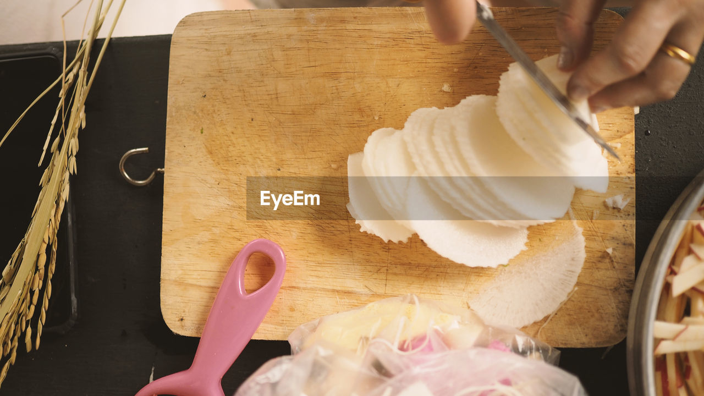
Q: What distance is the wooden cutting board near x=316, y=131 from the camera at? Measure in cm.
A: 27.3 centimetres
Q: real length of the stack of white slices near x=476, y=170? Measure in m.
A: 0.128 metres
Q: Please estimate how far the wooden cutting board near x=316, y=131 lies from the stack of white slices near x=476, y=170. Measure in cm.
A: 8.8 centimetres
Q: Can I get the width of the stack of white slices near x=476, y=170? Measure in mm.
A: 81 millimetres
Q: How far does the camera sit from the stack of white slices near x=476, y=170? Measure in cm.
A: 24.0 centimetres
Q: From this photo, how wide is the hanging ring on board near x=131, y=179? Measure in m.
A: 0.022 metres
